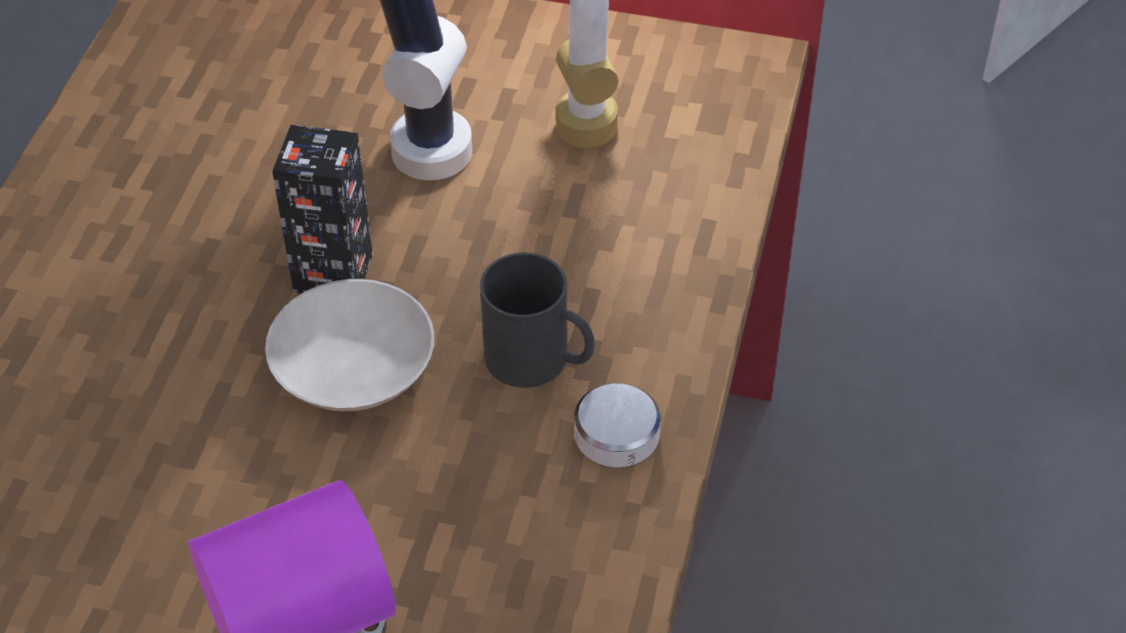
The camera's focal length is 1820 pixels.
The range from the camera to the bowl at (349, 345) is 6.2 feet.
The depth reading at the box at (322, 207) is 6.0 feet.
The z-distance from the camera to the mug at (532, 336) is 5.9 feet.
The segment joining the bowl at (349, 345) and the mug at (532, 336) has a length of 0.7 feet.
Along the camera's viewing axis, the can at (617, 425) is 5.8 feet out.
